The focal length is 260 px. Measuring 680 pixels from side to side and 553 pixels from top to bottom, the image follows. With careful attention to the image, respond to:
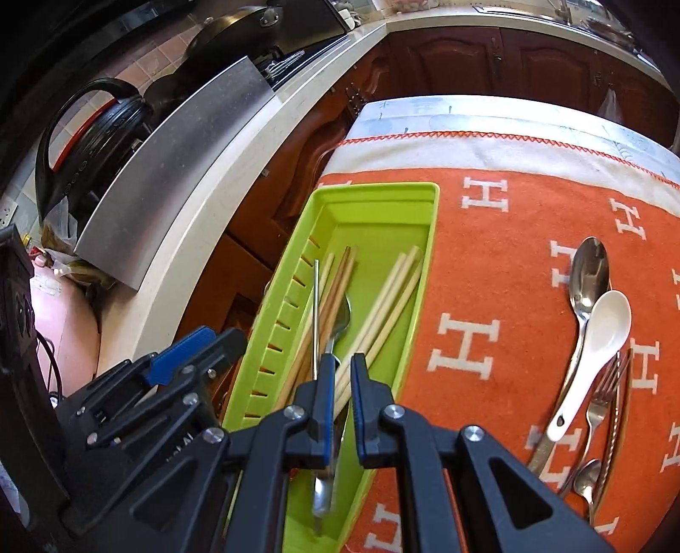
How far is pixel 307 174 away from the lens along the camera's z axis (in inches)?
15.03

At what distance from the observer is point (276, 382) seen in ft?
0.685

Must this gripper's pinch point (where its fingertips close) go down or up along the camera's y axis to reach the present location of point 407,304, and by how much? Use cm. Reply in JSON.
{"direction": "up", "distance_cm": 2.8}

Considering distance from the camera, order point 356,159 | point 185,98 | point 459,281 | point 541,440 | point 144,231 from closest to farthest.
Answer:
point 541,440 → point 459,281 → point 144,231 → point 356,159 → point 185,98

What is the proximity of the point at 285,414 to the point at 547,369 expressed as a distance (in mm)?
174

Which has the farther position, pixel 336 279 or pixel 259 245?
pixel 259 245

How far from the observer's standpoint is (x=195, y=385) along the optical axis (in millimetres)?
96

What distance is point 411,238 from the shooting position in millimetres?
221

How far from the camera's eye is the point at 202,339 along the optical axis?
0.158 meters

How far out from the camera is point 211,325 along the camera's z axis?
27.8 cm

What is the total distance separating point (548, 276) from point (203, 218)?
315mm

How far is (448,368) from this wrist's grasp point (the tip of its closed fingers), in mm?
87

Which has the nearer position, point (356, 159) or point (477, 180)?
point (477, 180)

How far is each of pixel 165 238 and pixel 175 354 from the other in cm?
16.2

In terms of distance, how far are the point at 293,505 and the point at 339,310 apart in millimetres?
175

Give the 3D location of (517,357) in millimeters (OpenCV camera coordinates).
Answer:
(125, 45, 149)

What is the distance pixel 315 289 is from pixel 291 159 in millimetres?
224

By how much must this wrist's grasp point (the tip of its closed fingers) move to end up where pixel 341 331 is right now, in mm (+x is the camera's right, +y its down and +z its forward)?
(-1, -6, 80)

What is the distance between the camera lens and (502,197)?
202 mm

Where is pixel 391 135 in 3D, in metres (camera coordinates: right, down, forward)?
(0.068, -0.211, 0.298)

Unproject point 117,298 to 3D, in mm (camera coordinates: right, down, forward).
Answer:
(-298, 7, 251)

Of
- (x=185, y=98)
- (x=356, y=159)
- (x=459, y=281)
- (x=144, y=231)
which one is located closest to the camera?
(x=459, y=281)

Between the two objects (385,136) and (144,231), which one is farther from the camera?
(385,136)

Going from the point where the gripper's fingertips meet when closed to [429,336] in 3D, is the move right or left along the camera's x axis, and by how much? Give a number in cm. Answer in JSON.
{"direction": "right", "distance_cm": 6.5}

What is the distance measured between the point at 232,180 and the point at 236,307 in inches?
6.11

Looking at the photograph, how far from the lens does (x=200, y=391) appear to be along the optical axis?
0.312ft

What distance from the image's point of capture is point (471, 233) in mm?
202
